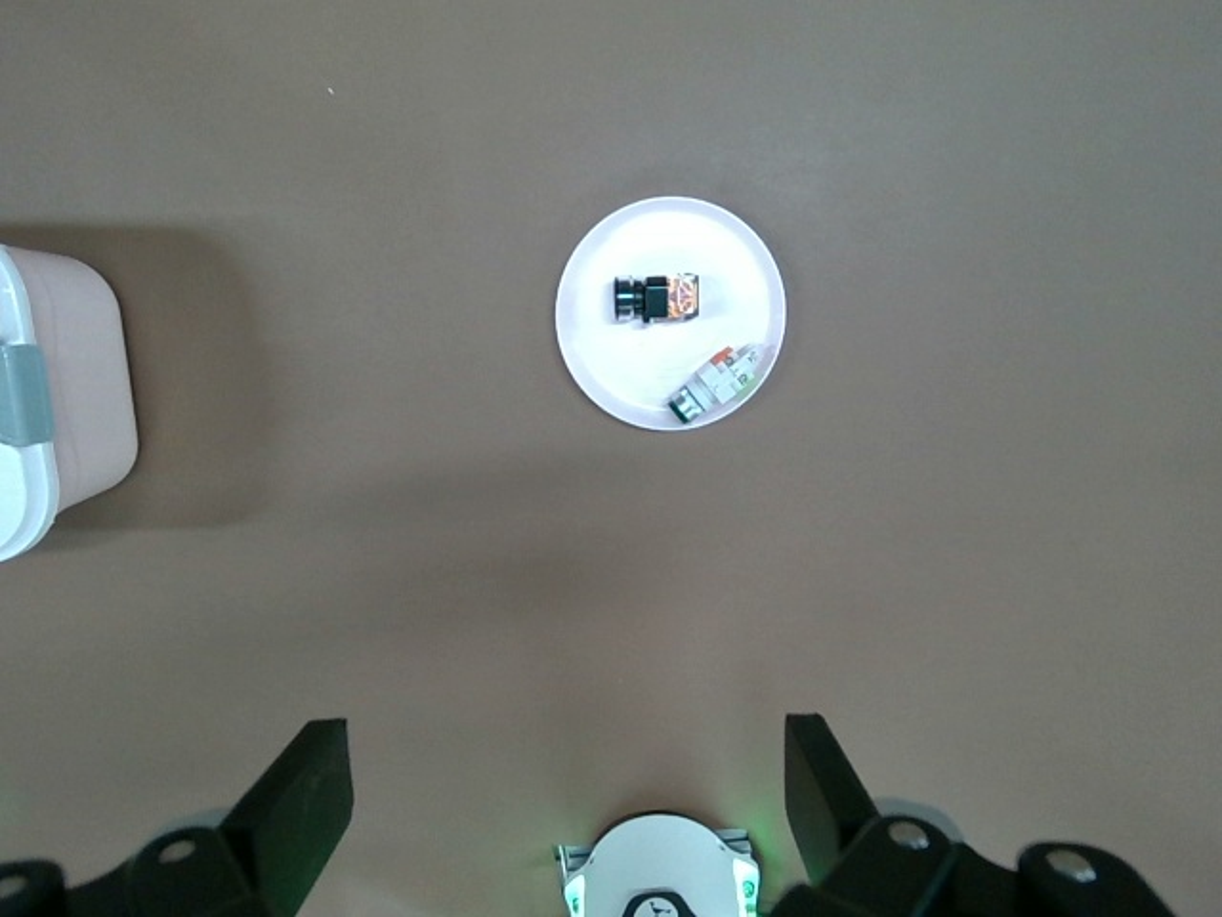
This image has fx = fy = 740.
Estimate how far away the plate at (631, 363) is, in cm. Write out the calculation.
Actual size ~ 18.5 cm
Opposite edges: (670, 197), (670, 430)
Size in pixels = 430 - 197 = 233 px
Depth = focal length * actual size / size in pixels = 740 * 18.5 / 233 = 58.8 cm
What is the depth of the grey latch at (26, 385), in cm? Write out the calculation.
Actual size ~ 6.6 cm
Opposite edges: (26, 344), (26, 446)
Size in pixels = 446 - 344 = 102 px
Depth = focal length * actual size / size in pixels = 740 * 6.6 / 102 = 47.9 cm
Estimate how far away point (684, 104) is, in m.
0.576
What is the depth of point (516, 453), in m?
0.635
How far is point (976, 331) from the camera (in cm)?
60.6
